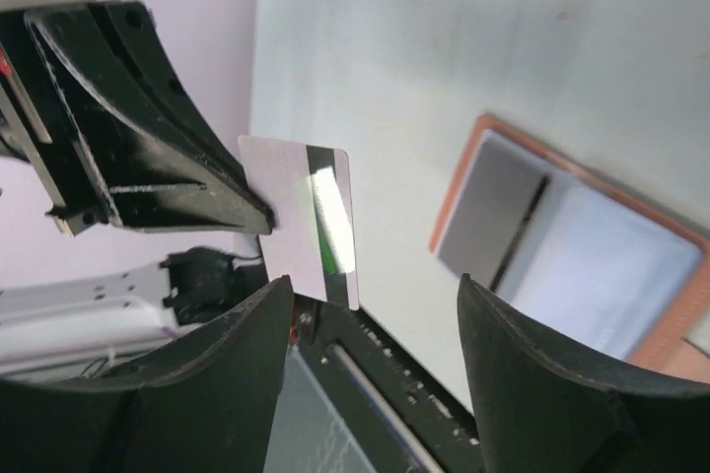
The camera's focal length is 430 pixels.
The separation between the fingertips and the grey VIP card @ (297, 172) measures 2.4 inches.
